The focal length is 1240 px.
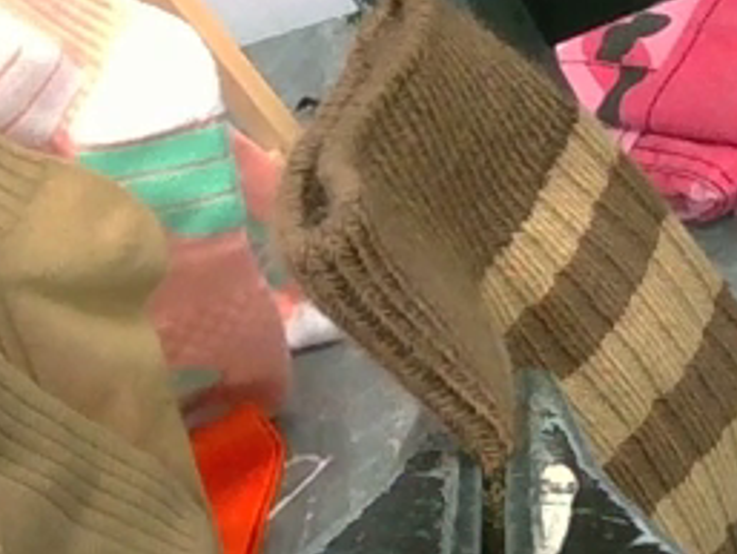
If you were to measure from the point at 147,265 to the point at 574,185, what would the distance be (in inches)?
10.40

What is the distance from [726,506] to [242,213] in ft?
1.027

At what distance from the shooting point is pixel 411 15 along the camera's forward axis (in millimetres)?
136

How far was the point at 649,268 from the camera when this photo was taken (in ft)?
0.515

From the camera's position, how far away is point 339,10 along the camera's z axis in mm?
852

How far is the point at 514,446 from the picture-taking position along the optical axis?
11.6 cm

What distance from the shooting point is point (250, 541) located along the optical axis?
1.669ft

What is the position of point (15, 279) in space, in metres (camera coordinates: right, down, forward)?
(-0.103, 0.001, 0.382)

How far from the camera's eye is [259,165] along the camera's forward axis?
0.536m

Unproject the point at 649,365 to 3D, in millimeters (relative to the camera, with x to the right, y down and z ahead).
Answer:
(36, 11, 156)

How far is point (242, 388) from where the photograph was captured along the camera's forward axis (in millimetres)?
518

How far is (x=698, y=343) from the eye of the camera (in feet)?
0.530

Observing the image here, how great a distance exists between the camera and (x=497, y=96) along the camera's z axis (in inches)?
5.62

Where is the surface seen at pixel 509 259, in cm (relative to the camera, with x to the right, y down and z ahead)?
(1.7, -0.2, 14.4)

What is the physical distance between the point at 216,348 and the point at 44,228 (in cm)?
11.9
